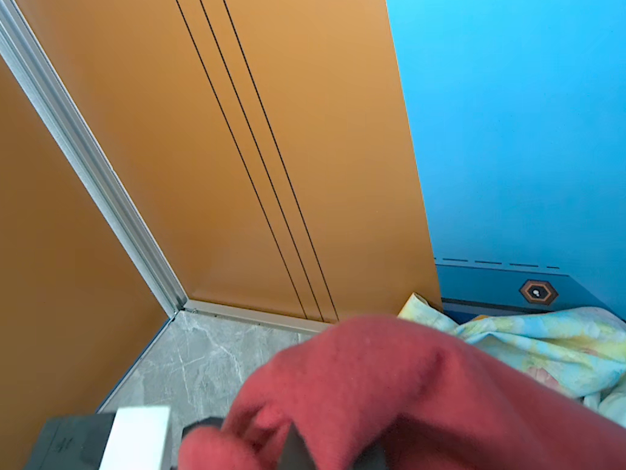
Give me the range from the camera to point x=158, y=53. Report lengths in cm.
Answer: 58.0cm.
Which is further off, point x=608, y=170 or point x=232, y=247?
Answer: Point x=232, y=247.
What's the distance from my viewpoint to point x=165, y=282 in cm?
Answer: 95.8cm.
